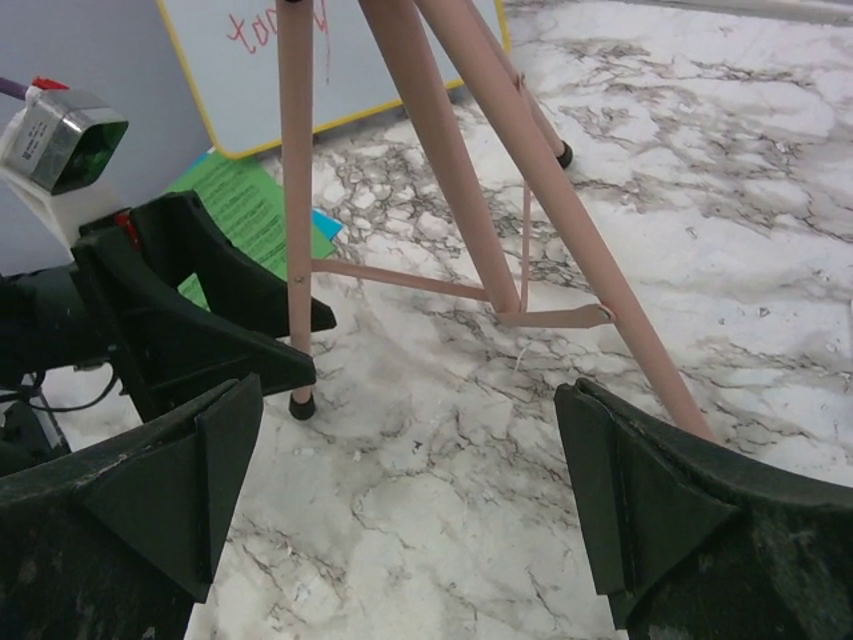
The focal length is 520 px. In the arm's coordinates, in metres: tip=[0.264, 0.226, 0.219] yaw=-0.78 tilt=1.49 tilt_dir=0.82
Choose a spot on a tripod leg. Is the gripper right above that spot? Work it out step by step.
Tripod leg: at (457, 32)
Where the gripper would land: (531, 546)
Error right in the picture: about 0.031 m (as if seen from straight overhead; perspective puts the point's pixel left of the landing spot)
Error up in the picture: about 0.095 m
Picture right, in the arm's axes = (cos(yaw), sin(yaw)) = (cos(-0.78), sin(-0.78)) = (0.711, -0.703)
Picture up, in the arm's axes = (-sin(yaw), cos(yaw)) = (0.703, 0.711)
Move = error right * picture right + error up * picture up = 0.031 * (0.711, -0.703) + 0.095 * (0.703, 0.711) = (0.089, 0.046) m
Goal = tip + move = (0.264, 0.226) + (0.089, 0.046) = (0.353, 0.272) m
Length of the move = sqrt(0.089^2 + 0.046^2) = 0.100 m
Lined up (within 0.02 m)? 0.100 >= 0.02, so no
